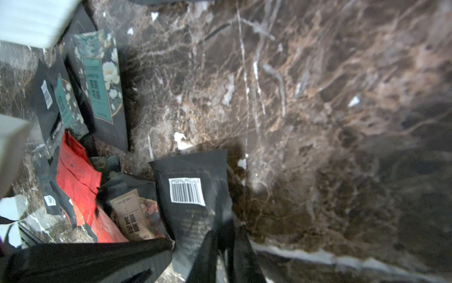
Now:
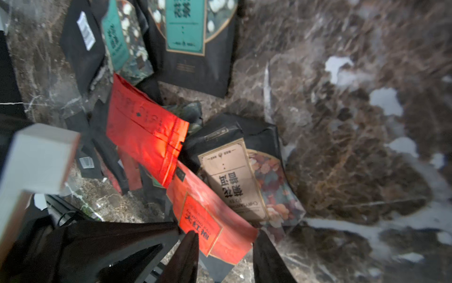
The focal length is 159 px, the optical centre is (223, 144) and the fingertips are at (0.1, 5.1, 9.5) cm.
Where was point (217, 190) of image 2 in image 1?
[123, 227]
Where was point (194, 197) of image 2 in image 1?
[106, 230]
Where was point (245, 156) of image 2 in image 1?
[138, 202]
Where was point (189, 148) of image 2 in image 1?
[105, 195]
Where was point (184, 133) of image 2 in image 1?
[99, 181]
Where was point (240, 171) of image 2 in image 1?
[136, 213]
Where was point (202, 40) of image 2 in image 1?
[110, 114]
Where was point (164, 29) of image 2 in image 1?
[90, 103]
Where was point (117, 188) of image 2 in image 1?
[70, 223]
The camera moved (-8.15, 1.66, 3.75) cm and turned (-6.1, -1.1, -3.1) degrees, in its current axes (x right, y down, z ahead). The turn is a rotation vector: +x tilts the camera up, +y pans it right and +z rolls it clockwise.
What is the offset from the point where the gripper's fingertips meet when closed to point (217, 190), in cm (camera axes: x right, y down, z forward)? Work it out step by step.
Match in image 1: (123, 227)
Lens distortion: small
Corrected for the turn = (123, 227) rotated by (6.1, 1.1, 3.1) degrees = (128, 201)
Shift in x = 128 − 217 = -89 px
Pixels from centre = 128 − 223 = -95 px
Depth = (focal length × move right − pixels from centre × move ahead) / shift = (159 × (-8.15) − (-95) × 3.75) / (-89) = (-1295.85 − (-356.25)) / (-89) = -939.6 / (-89) = 10.6 cm
Right of the camera ≈ -0.4 cm
Down from the camera ≈ 2.8 cm
From the fingertips = (right, down, depth) − fingertips = (-0.4, 2.8, 10.6) − (0.1, 5.1, 9.5) = (-0.5, -2.3, 1.1) cm
Would closing now pinch that exact spot? no
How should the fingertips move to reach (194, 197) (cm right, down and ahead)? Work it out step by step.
Match in image 1: (106, 230)
Lens distortion: small
Corrected for the turn = (106, 230) rotated by (6.1, 1.1, 3.1) degrees = (112, 202)
Shift in x = 112 − 194 = -82 px
Pixels from centre = 112 − 223 = -111 px
Depth = (focal length × move right − pixels from centre × move ahead) / shift = (159 × (-8.15) − (-111) × 3.75) / (-82) = (-1295.85 − (-416.25)) / (-82) = -879.6 / (-82) = 10.7 cm
Right of the camera ≈ -2.0 cm
Down from the camera ≈ 3.4 cm
From the fingertips = (right, down, depth) − fingertips = (-2.0, 3.4, 10.7) − (0.1, 5.1, 9.5) = (-2.1, -1.7, 1.2) cm
Would closing now pinch that exact spot? no
